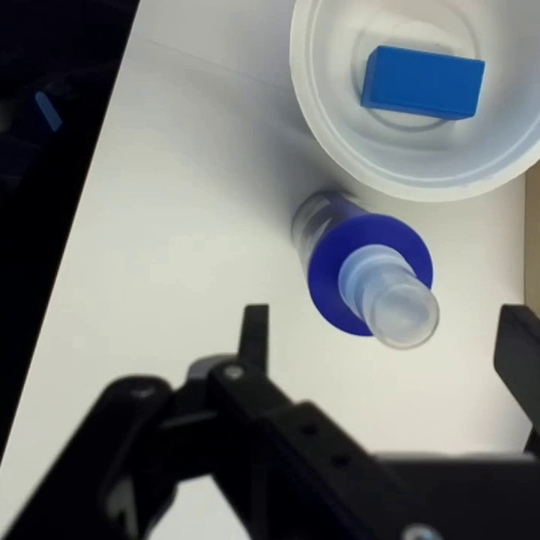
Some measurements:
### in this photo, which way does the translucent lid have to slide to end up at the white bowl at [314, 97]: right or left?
left

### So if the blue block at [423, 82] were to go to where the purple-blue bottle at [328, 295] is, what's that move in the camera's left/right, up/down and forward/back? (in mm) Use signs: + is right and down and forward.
(-59, +115, -79)

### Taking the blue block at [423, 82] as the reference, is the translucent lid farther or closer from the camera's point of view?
closer

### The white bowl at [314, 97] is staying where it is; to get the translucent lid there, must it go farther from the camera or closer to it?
farther

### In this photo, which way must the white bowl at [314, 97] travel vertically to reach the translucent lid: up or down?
down

